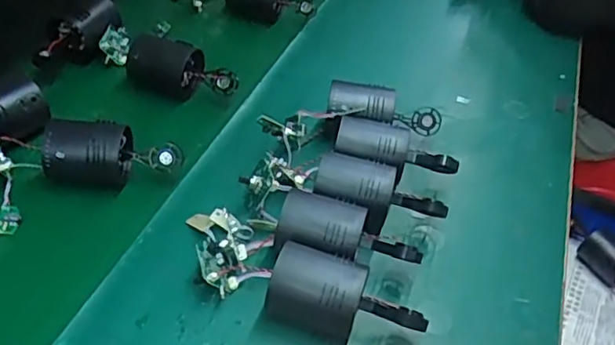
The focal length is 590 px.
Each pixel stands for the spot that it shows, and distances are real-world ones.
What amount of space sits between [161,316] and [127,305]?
28mm

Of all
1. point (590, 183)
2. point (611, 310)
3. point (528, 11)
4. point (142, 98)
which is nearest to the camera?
point (142, 98)

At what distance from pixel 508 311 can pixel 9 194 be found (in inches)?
17.22

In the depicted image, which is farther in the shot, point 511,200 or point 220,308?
point 511,200

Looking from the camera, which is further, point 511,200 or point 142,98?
point 142,98

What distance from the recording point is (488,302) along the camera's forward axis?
48.7 cm

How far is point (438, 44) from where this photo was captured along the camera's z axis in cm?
88.4

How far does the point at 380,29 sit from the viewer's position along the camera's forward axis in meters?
0.930

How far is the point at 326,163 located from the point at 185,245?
0.139m

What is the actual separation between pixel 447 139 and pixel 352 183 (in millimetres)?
161

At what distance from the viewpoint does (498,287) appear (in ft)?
1.637

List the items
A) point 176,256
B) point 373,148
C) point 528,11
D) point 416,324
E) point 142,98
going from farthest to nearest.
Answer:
1. point 528,11
2. point 142,98
3. point 373,148
4. point 176,256
5. point 416,324

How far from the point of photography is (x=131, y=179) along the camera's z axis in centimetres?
54.9

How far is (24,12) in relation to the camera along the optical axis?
3.325 feet

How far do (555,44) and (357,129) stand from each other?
41.8 cm

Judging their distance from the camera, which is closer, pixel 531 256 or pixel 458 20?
pixel 531 256

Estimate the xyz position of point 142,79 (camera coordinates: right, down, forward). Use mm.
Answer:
(-180, -101, 648)

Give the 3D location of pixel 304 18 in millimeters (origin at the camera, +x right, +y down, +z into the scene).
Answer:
(-4, -202, 780)

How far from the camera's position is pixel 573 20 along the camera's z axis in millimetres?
859

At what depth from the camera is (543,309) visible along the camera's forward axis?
48.5 cm

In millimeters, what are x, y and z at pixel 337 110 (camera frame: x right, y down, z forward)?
(29, -61, 579)

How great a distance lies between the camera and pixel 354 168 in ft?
1.679

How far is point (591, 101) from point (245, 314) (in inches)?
30.64
